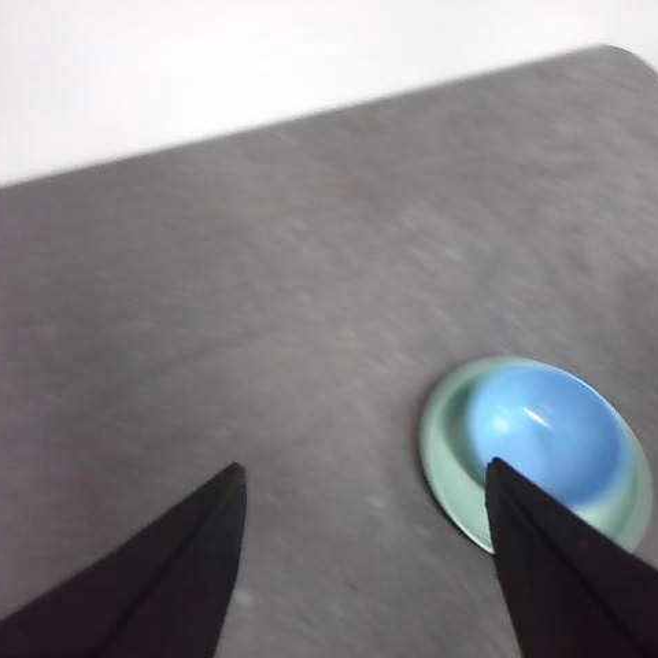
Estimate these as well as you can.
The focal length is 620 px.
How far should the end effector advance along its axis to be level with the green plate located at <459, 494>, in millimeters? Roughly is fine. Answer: That'd be 345 mm.
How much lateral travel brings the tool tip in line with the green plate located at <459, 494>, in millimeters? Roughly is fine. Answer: Looks like 77 mm right.
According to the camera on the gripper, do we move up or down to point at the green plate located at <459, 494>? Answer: Go down.
